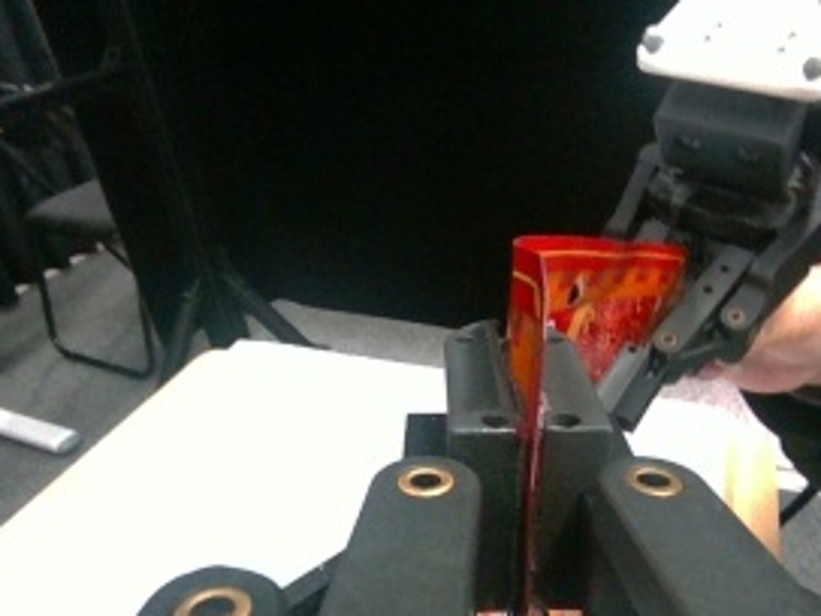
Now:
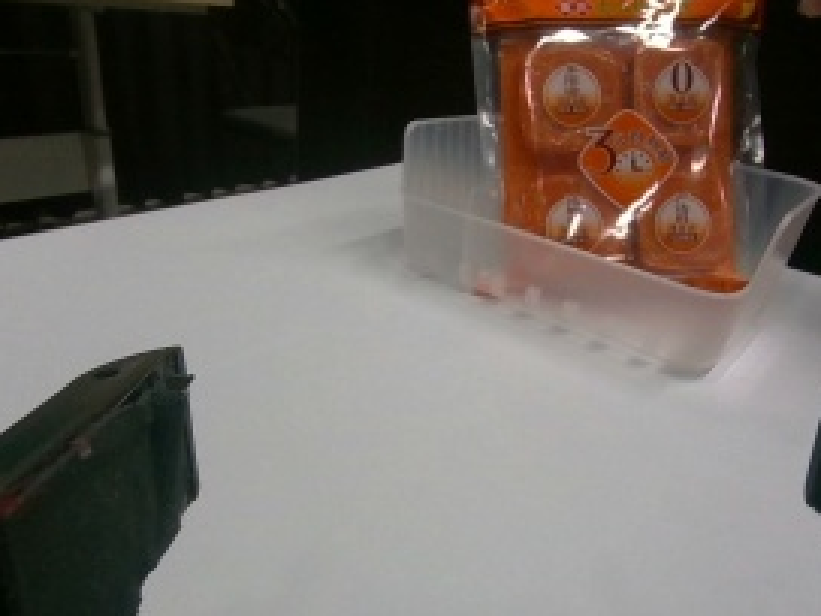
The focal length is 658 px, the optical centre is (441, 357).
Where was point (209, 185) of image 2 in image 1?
[41, 270]
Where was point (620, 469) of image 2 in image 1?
out of view
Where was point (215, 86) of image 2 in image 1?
[9, 167]
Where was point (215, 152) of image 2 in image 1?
[35, 235]
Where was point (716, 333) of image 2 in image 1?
hidden
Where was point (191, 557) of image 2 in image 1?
out of view
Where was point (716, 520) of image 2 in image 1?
out of view
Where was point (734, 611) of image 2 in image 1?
out of view
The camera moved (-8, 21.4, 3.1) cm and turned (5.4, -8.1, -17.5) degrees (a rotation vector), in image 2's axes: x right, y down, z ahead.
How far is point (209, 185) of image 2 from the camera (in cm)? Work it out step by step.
In image 1: (41, 270)
Lens distortion: small
Corrected for the turn = (41, 270) rotated by (-5.4, 8.1, 17.5) degrees = (194, 242)
Disparity in y = 242 - 185 = 57 px
Pixels from centre = 242 - 357 = -115 px
Depth = (focal length * move down - pixels from centre * move ahead) / disparity = (658 * 21.4 - (-115) * 3.1) / 57 = (14081.2 - (-356.5)) / 57 = 14437.7 / 57 = 253.3 cm
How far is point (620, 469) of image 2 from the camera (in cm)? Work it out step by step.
In image 1: out of view, so can't triangulate
Estimated depth ~ 27.7 cm
